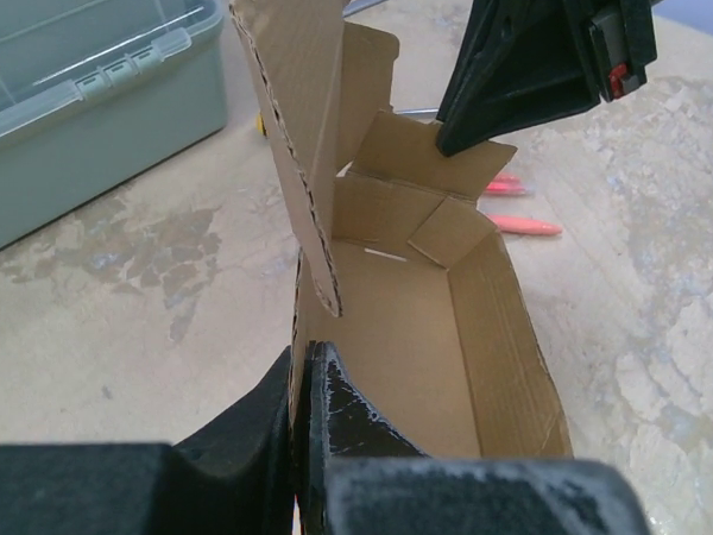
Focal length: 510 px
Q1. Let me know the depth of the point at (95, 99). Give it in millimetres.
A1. 330mm

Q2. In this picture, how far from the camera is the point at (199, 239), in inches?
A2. 15.4in

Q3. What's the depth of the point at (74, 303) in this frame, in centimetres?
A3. 36.2cm

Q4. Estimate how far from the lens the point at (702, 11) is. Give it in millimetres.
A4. 550mm

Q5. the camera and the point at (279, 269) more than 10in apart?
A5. Yep

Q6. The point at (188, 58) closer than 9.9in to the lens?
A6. Nope

